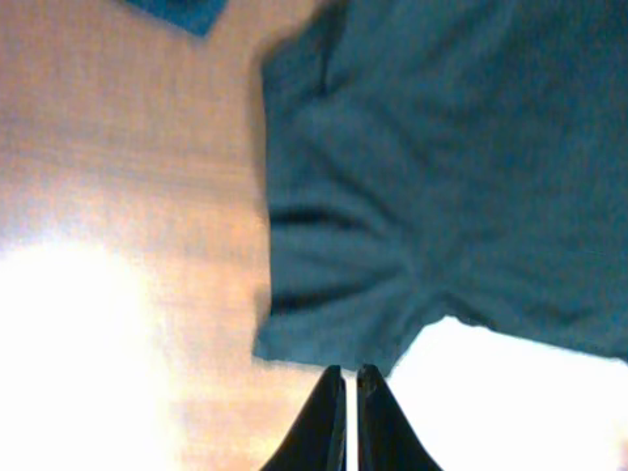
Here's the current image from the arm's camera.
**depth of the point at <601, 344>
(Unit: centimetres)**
Depth: 37.7 centimetres.

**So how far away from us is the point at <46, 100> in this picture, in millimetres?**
Looks like 289 millimetres.

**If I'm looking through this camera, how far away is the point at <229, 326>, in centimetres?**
Roughly 35.2 centimetres.

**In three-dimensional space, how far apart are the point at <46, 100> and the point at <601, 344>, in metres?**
I'd say 0.492 metres.

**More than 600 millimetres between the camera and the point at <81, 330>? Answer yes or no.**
No.

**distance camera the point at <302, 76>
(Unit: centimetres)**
It's 28.9 centimetres away.

